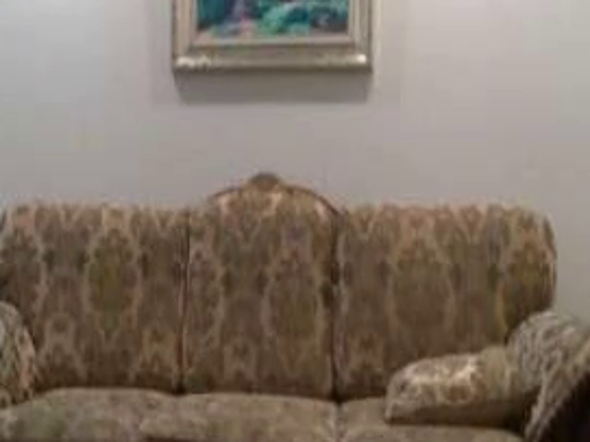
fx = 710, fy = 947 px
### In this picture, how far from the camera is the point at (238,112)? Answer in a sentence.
The distance from the camera to the point at (238,112) comes out to 284 centimetres.

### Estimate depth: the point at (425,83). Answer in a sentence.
The distance between the lens and the point at (425,83) is 280 centimetres.

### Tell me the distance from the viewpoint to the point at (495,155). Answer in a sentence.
The point at (495,155) has a depth from the camera of 278 centimetres.

